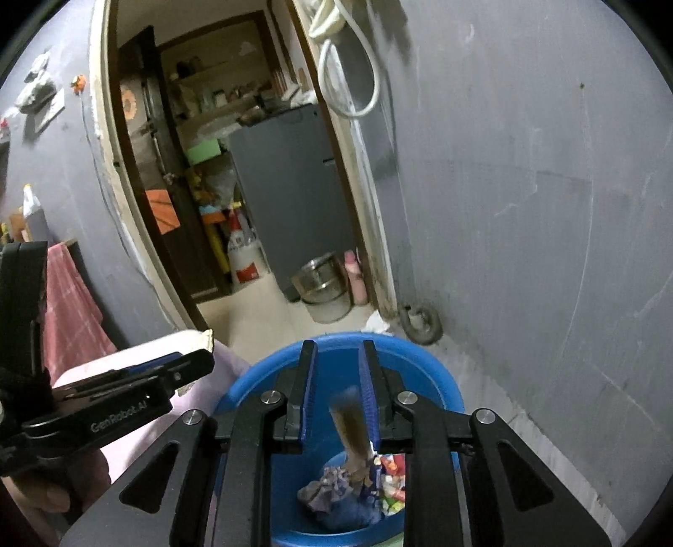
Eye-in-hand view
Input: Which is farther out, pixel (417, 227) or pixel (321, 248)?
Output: Pixel (321, 248).
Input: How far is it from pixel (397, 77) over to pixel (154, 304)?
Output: 98.5 cm.
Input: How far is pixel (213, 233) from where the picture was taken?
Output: 151.0 cm.
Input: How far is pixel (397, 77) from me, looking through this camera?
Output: 50.8 cm.
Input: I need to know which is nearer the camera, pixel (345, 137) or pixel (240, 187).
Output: Pixel (345, 137).
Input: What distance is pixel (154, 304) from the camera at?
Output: 69.1 cm.
